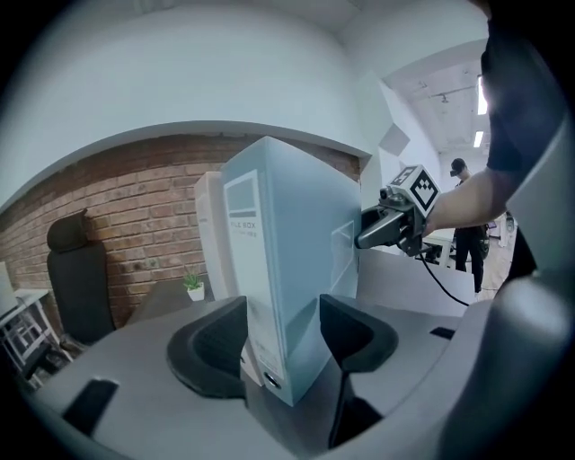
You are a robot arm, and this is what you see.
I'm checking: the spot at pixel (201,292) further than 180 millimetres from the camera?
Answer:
yes
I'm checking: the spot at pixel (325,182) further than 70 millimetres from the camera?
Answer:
yes
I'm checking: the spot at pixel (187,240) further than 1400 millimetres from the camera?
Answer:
no
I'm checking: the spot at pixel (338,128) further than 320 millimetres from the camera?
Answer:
yes
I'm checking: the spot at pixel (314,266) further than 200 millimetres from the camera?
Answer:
no
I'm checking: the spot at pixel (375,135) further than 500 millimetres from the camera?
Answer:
yes
